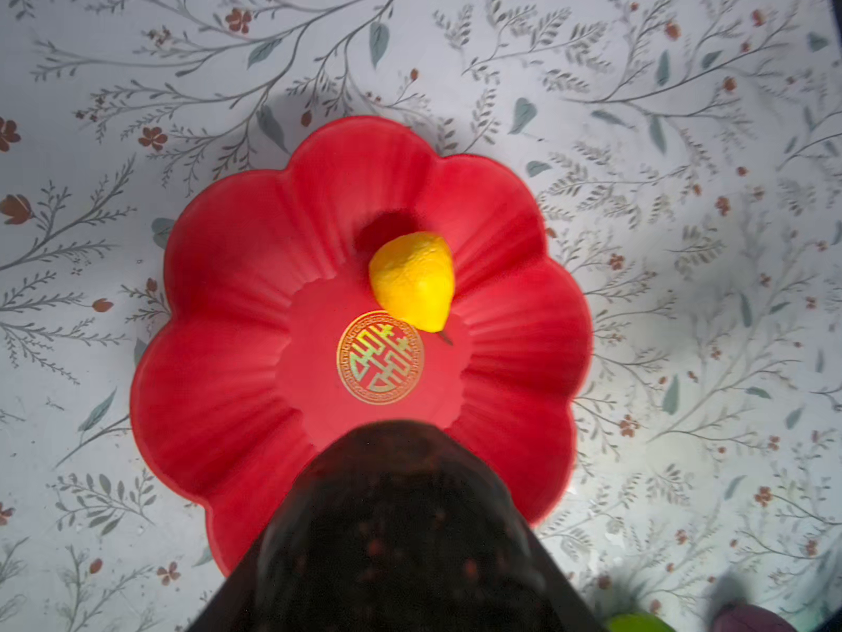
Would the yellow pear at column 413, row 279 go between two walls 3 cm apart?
No
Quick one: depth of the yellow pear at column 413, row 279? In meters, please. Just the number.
0.197
